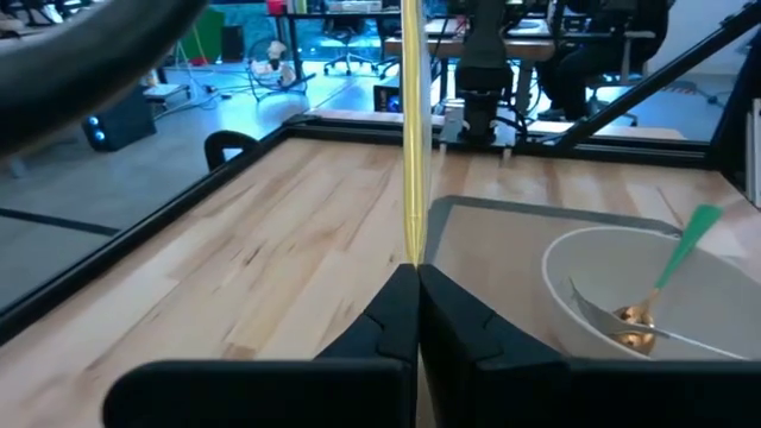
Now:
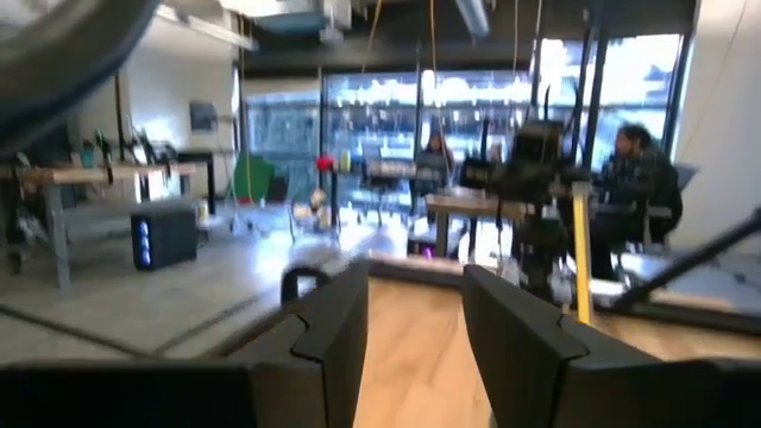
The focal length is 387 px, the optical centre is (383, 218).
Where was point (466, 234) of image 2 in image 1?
[437, 78]
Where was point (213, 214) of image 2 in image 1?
[164, 82]
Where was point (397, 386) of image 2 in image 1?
[311, 255]
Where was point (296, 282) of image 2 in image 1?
[222, 150]
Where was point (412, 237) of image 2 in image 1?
[377, 86]
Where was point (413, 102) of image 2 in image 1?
out of view
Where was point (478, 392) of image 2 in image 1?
[394, 252]
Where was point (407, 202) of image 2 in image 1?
[376, 45]
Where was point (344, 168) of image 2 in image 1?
[299, 10]
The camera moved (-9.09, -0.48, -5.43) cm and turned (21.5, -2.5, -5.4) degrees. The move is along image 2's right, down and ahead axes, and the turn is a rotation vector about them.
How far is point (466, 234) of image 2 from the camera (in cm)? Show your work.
Same point in image 1: (437, 78)
Lens distortion: small
Corrected for the turn = (437, 78) rotated by (-21.5, 2.5, 5.4) degrees = (457, 234)
Shift in x = 457 − 466 = -9 px, too small to triangulate
Depth ≈ 322.1 cm
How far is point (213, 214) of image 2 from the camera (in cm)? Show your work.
Same point in image 1: (164, 82)
Lens distortion: small
Corrected for the turn = (164, 82) rotated by (-21.5, 2.5, 5.4) degrees = (205, 216)
Shift in x = 205 − 213 = -8 px, too small to triangulate
Depth ≈ 499.9 cm
